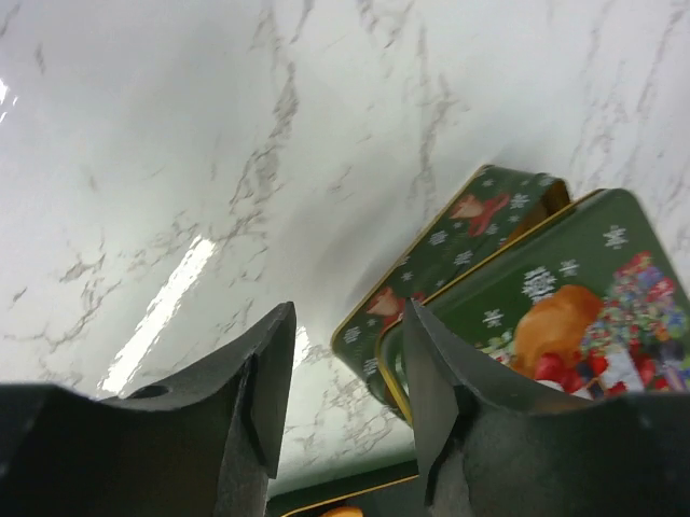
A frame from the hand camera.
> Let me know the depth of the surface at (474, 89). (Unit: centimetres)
Approximately 26.5 centimetres.
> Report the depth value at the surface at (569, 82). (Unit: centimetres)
I'd say 30.9 centimetres.
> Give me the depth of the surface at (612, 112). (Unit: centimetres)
That's 34.9 centimetres.
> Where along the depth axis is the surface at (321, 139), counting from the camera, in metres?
0.221 metres from the camera.
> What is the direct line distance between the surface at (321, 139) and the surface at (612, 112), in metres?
It's about 0.273 metres.
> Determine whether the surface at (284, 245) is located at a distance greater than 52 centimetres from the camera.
no
